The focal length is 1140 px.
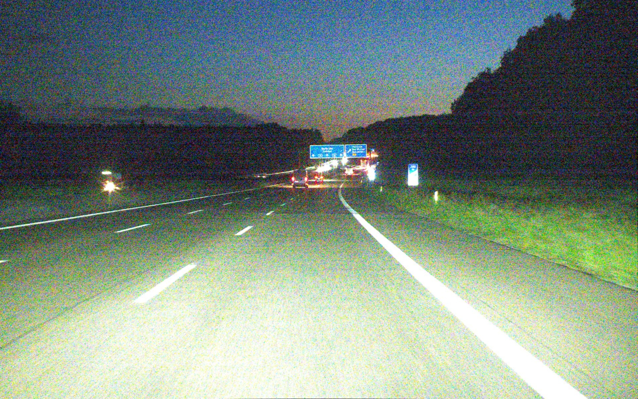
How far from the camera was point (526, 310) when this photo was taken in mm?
14102

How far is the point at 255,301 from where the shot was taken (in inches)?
583

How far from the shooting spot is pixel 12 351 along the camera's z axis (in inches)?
403

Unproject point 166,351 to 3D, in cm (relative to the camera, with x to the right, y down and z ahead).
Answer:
(-136, 140, 1034)

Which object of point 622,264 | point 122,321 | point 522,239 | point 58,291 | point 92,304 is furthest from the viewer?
point 522,239

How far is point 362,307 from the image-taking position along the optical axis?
14213 millimetres

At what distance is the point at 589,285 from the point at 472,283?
1788mm

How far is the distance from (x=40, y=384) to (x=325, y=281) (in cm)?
949

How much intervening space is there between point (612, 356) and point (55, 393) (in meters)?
5.05

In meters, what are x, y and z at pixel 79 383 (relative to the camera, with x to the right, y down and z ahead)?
(-1.81, 1.42, 8.67)

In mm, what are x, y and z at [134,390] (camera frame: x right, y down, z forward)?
(-1334, 1417, 8320)

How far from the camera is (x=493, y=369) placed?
375 inches

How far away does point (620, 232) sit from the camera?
2334 cm

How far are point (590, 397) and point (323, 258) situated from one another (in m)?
15.1

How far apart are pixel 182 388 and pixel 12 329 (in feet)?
12.4

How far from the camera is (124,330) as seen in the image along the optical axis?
454 inches

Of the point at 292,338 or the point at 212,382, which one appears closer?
the point at 212,382

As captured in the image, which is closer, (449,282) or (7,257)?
(449,282)

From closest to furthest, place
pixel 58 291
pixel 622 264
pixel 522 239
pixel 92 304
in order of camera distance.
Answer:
pixel 92 304 → pixel 58 291 → pixel 622 264 → pixel 522 239

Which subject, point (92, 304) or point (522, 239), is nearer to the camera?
point (92, 304)

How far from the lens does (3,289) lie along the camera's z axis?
1585 centimetres

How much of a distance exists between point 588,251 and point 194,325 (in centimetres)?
1181

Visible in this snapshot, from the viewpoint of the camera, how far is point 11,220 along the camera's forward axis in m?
37.8
